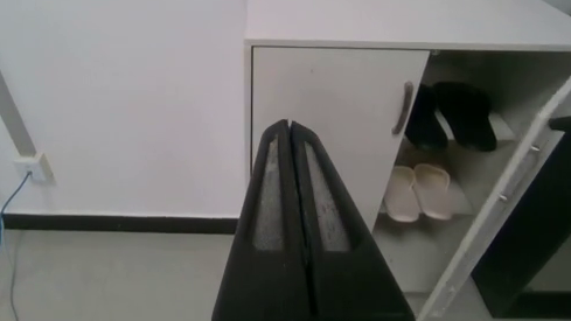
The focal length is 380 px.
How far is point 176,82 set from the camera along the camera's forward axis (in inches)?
34.31

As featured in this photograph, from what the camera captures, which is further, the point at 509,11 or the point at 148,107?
the point at 148,107

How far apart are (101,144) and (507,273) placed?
1.09 m

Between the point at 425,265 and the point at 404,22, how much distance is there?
69.4 cm

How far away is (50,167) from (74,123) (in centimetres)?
18.9

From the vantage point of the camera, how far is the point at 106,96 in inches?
34.81

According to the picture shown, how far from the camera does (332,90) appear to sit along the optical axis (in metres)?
0.57

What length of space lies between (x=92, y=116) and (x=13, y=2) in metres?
0.29

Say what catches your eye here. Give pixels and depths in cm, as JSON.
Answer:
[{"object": "pale slippers", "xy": [423, 190], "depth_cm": 91.6}, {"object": "black slippers", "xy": [458, 117], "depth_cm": 78.2}]

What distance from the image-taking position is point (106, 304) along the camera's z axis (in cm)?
105.5

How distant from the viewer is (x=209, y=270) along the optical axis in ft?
3.76

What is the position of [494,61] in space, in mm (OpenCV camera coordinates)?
(431, -206, 819)

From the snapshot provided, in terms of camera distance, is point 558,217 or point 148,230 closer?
point 558,217

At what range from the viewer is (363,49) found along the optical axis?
53.1 cm

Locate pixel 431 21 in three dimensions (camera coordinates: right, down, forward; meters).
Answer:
(0.219, -0.210, 0.591)

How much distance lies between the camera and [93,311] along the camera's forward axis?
1.04 metres

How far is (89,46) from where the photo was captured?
2.618 ft

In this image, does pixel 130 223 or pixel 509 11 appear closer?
pixel 509 11
